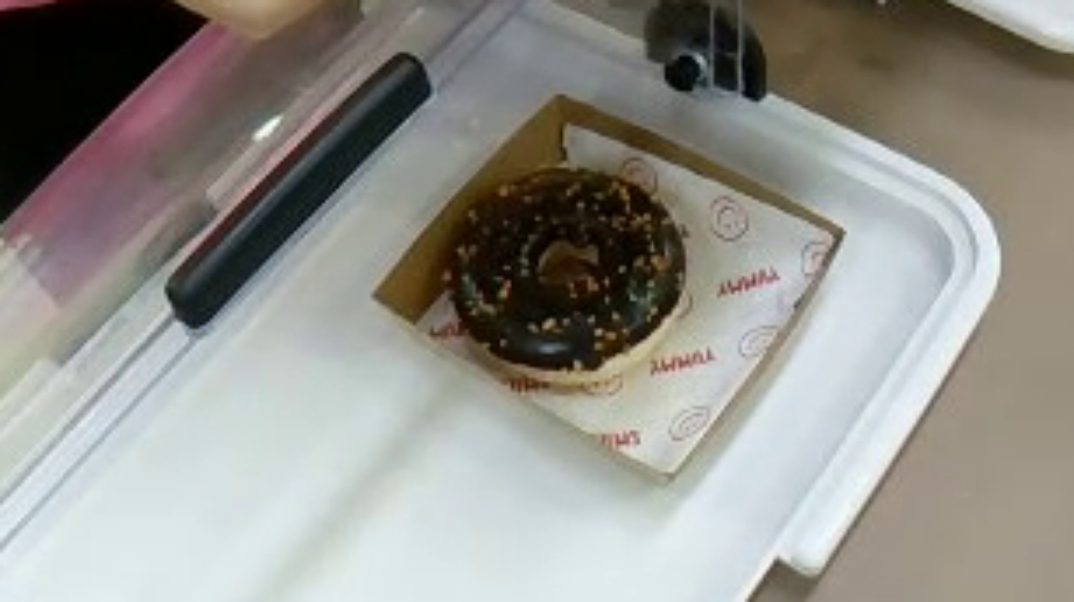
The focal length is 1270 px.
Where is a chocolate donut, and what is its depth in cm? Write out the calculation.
Location: (564, 271)
Endpoints: (456, 236), (672, 308)
Size in pixels = √((672 - 456)² + (308 - 236)²) = 228 px
True size ≈ 9.1 cm
Distance = focal length × true size / size in pixels = 1270 × 9.1 / 228 = 50.7 cm
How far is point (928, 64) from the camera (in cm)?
54.8
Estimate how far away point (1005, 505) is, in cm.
44.0
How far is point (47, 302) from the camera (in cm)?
32.3
